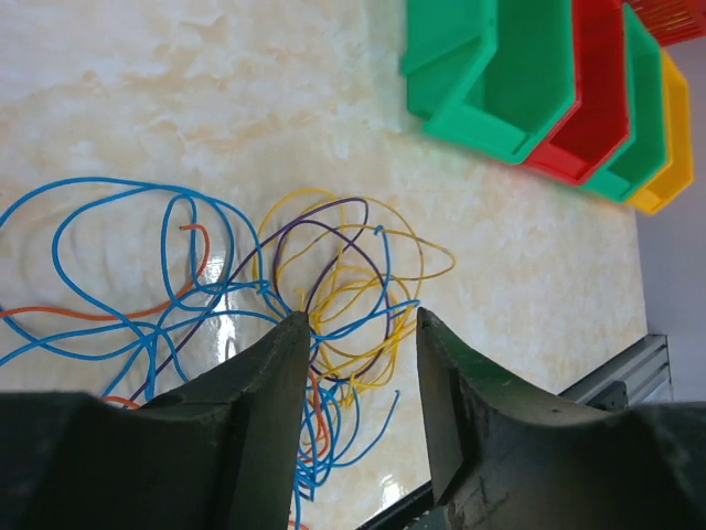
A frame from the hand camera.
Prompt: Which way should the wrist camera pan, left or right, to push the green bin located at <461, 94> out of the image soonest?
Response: Left.

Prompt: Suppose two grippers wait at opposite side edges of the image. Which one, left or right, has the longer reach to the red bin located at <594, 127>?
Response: Left.

